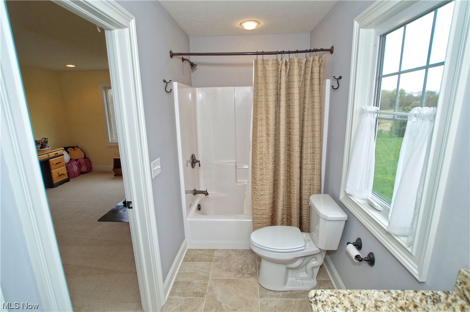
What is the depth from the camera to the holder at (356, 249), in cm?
142.4
